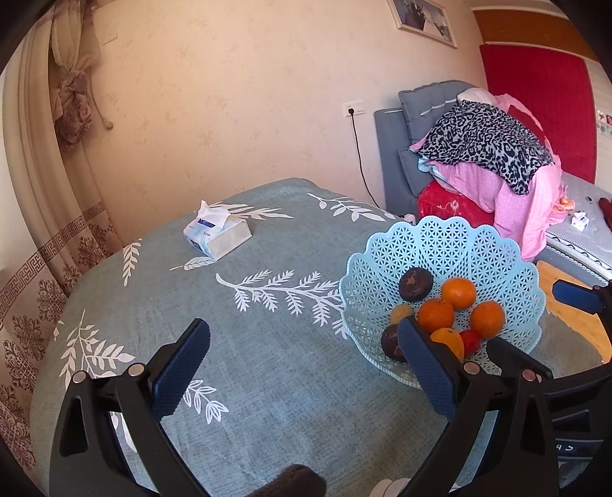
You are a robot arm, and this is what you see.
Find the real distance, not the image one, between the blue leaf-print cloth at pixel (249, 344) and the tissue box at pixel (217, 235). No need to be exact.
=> 22 cm
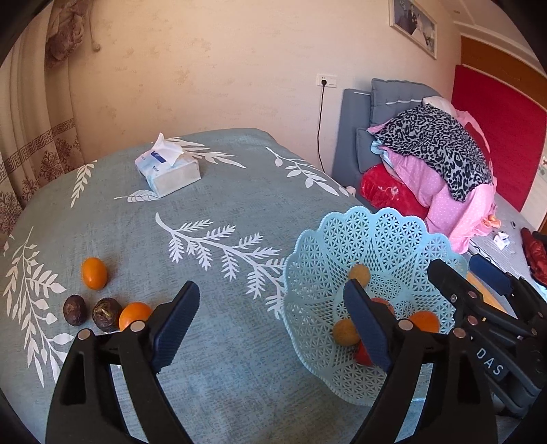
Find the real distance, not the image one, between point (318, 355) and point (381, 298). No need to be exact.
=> 9 cm
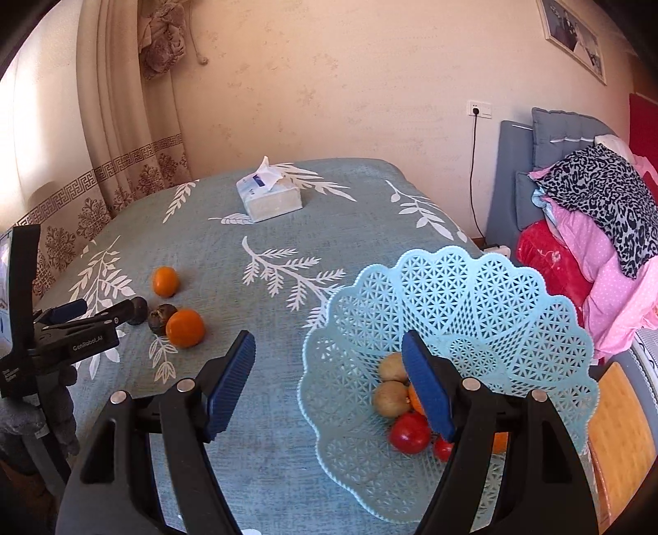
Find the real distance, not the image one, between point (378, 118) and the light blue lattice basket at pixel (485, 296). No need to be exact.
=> 113 cm
